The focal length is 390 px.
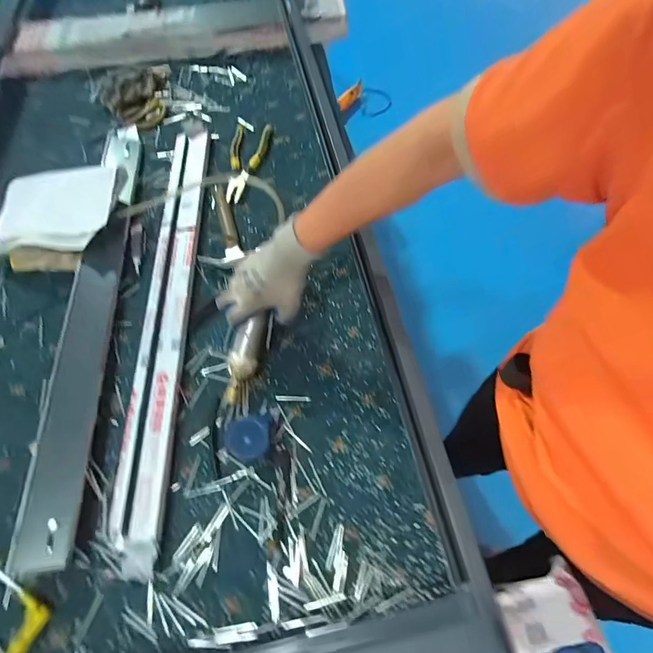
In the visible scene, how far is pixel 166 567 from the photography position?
1.624ft

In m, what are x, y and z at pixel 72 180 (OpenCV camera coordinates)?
(-0.424, -0.244, 0.642)

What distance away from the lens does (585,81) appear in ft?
0.700

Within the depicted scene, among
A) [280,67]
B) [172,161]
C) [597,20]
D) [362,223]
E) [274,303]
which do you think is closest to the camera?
[597,20]

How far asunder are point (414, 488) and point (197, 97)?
0.870 meters

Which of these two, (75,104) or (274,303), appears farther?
(75,104)

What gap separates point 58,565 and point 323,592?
0.323 m

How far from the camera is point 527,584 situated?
466mm

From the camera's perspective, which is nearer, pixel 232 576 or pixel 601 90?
pixel 601 90

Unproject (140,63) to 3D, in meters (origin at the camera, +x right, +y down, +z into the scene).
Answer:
(-0.411, -0.581, 0.851)

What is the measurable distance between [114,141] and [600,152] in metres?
0.827

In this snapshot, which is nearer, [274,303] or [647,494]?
[647,494]

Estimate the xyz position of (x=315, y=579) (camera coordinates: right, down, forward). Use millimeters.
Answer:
(-14, 318, 483)

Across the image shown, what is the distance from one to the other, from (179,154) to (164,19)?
351 mm

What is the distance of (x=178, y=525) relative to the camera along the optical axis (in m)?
0.516

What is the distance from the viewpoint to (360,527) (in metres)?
0.508

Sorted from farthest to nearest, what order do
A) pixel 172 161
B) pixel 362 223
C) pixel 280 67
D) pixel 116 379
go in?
1. pixel 280 67
2. pixel 172 161
3. pixel 116 379
4. pixel 362 223

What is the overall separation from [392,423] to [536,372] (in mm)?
281

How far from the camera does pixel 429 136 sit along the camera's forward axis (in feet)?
1.217

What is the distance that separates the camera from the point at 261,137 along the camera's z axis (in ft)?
2.571

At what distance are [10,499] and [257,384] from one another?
37.0cm

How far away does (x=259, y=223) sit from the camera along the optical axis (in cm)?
69.6

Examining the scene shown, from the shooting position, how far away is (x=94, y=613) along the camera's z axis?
47.4 centimetres
